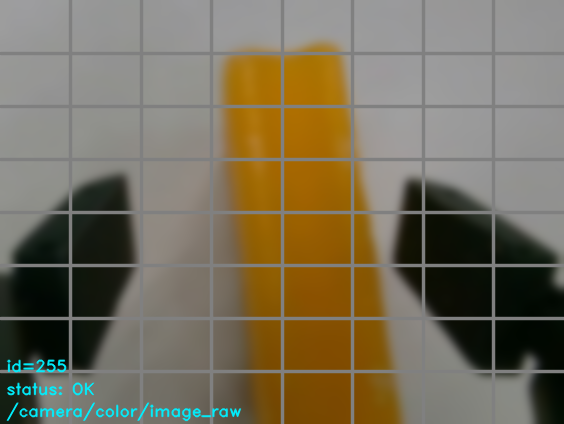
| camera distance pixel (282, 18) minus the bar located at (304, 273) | 8.5 cm |
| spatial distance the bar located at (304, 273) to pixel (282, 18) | 12.9 cm |
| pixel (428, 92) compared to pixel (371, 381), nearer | Pixel (371, 381) |
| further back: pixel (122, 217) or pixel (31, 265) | Pixel (122, 217) |
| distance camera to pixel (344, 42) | 18.2 cm |
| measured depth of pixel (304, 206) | 9.7 cm |
